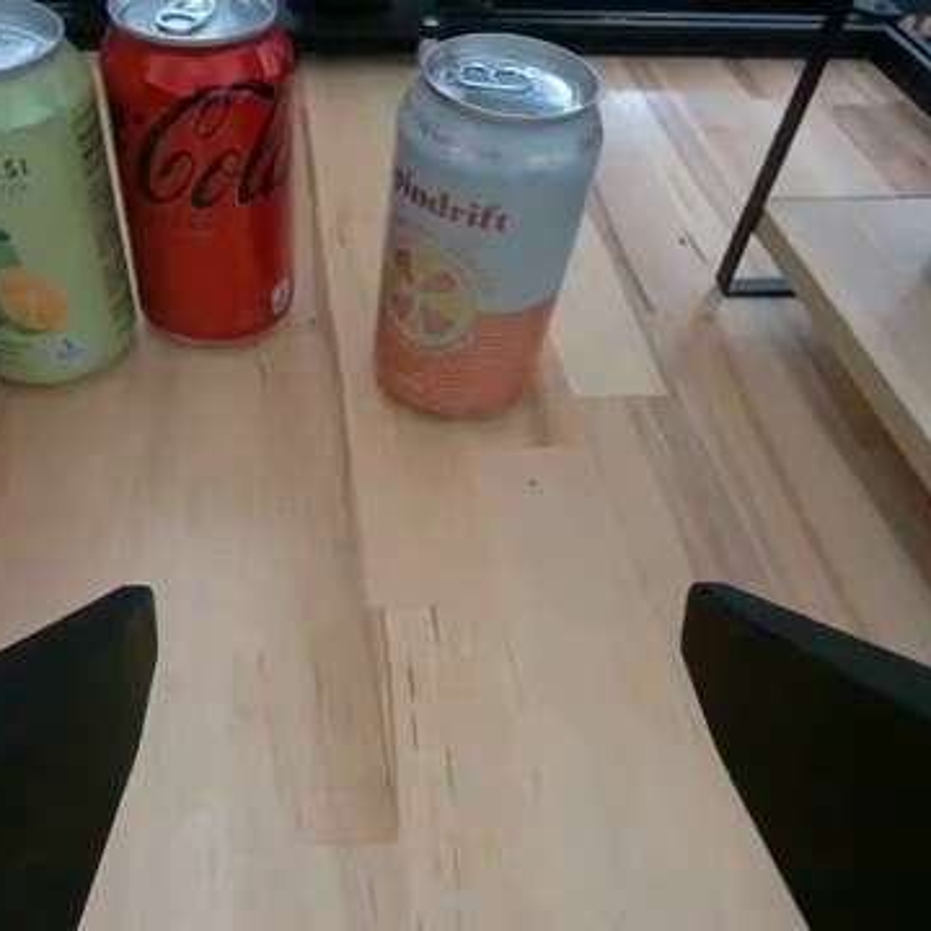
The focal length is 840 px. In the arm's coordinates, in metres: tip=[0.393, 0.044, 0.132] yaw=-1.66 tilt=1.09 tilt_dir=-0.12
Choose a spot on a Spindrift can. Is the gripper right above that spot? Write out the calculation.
Spindrift can: at (487, 221)
Going straight down, the gripper lands at: (363, 915)
Gap right in the image ~ 0.034 m
Gap up in the image ~ 0.171 m
Image right, in the arm's axes = (cos(yaw), sin(yaw)) = (cos(-1.66), sin(-1.66)) = (-0.089, -0.996)
Image up, in the arm's axes = (-sin(yaw), cos(yaw)) = (0.996, -0.089)
Move = gap right * image right + gap up * image up = 0.034 * (-0.089, -0.996) + 0.171 * (0.996, -0.089) = (0.167, -0.049) m
Goal = tip + move = (0.393, 0.044) + (0.167, -0.049) = (0.560, -0.005) m
Distance to move = sqrt(0.167**2 + (-0.049)**2) = 0.174 m
Lined up (within 0.02 m)? 0.174 >= 0.02, so no
